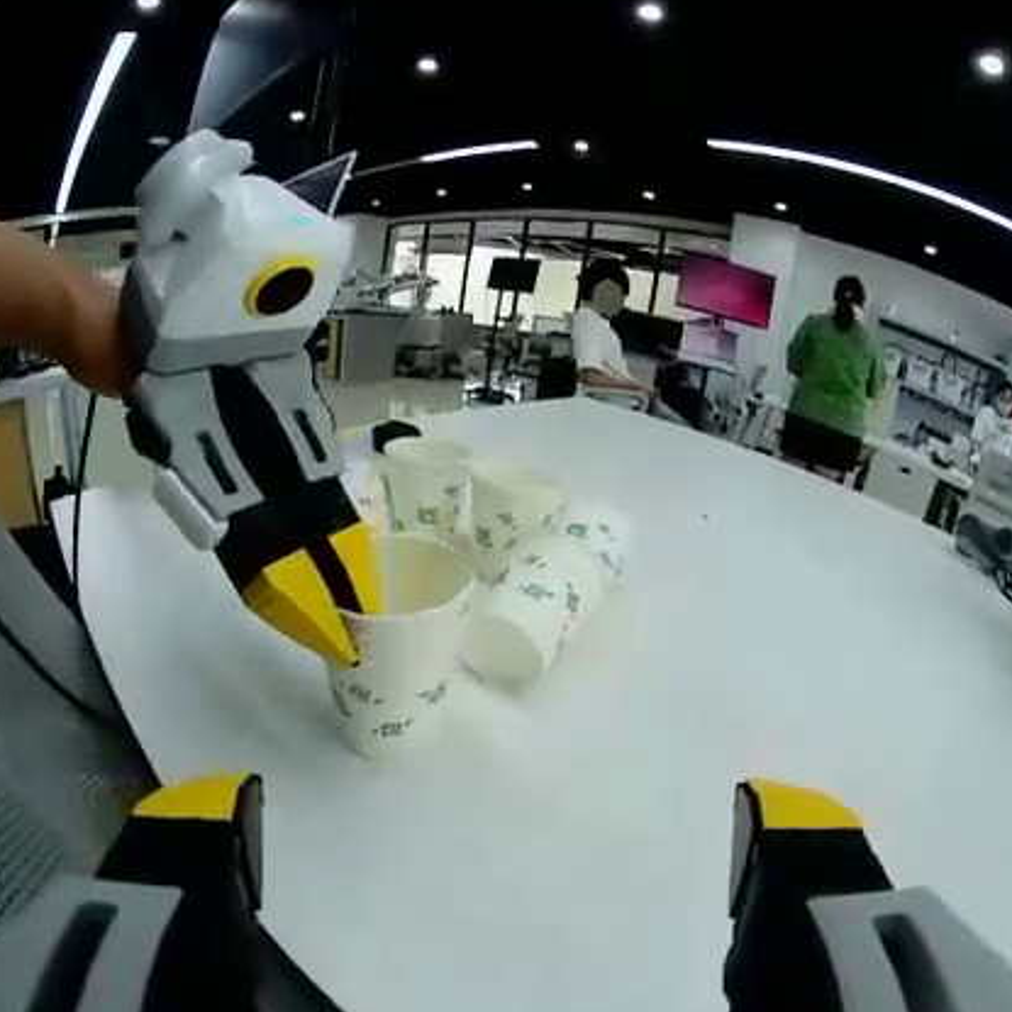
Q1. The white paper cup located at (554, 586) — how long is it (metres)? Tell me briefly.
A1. Judging from the image, the white paper cup located at (554, 586) is about 0.10 m long.

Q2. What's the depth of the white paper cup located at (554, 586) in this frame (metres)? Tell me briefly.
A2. Along the camera's viewing axis, the white paper cup located at (554, 586) is 0.30 m out.

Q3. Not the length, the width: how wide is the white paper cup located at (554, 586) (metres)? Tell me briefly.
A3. For the white paper cup located at (554, 586), the width is 0.05 m.

